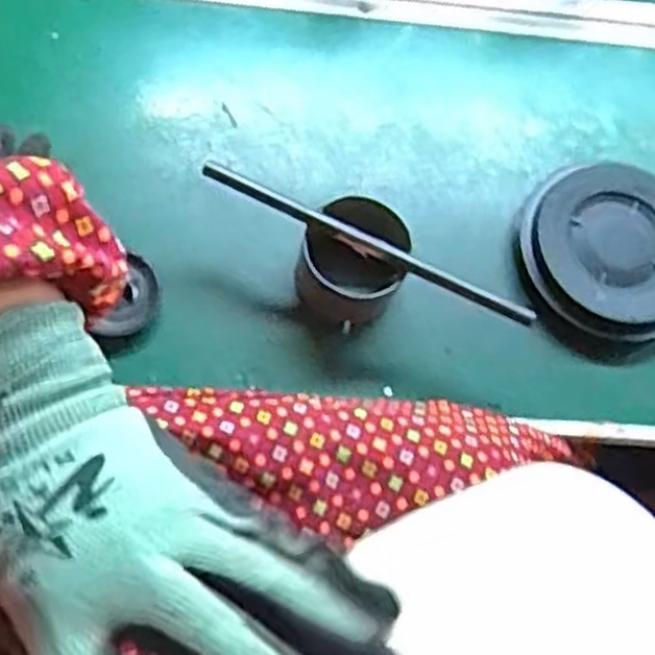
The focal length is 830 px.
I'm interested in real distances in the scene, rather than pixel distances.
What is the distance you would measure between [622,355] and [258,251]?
0.905 ft

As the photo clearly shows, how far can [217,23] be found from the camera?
2.169ft

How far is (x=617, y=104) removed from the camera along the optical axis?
673 millimetres

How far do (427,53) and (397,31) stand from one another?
0.103 ft

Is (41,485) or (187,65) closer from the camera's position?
(41,485)

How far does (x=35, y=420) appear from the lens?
0.29 m

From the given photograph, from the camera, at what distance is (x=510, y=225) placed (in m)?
0.63

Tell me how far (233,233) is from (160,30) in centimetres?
18.4

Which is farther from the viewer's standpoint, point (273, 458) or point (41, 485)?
point (273, 458)

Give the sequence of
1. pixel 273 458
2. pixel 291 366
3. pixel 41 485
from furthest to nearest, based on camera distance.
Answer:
pixel 291 366
pixel 273 458
pixel 41 485

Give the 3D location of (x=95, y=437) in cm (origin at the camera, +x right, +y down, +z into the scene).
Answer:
(-8.0, 3.8, 28.6)

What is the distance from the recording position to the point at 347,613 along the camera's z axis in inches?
10.47

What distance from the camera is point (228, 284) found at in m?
0.59

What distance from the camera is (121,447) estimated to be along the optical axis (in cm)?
28.5

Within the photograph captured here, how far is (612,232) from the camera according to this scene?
2.006 feet

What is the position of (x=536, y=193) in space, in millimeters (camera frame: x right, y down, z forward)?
(159, -102, 628)

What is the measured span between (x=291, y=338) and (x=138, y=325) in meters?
0.11

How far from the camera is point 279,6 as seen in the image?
678 mm

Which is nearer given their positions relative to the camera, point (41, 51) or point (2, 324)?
point (2, 324)

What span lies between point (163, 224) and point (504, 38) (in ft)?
1.08

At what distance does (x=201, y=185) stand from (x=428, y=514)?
0.35 meters

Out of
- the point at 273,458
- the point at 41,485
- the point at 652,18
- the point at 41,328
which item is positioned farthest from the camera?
the point at 652,18

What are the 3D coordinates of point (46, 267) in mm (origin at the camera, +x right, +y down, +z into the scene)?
(-100, -21, 291)
